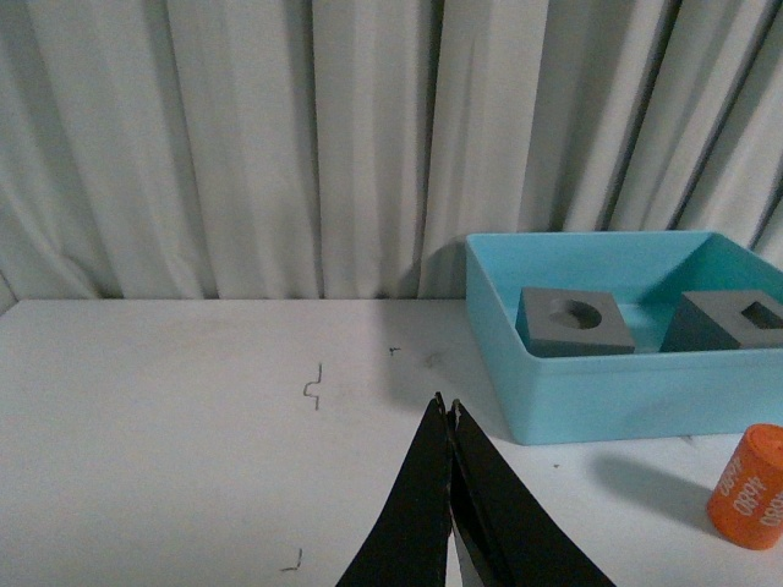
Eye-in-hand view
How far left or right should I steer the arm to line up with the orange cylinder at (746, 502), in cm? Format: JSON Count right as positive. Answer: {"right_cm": 23.3}
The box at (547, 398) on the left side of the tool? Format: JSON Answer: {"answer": false}
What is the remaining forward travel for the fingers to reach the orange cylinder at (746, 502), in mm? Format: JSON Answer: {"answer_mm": 139}
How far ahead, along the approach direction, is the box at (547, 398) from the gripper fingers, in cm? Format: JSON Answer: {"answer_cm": 21.9}
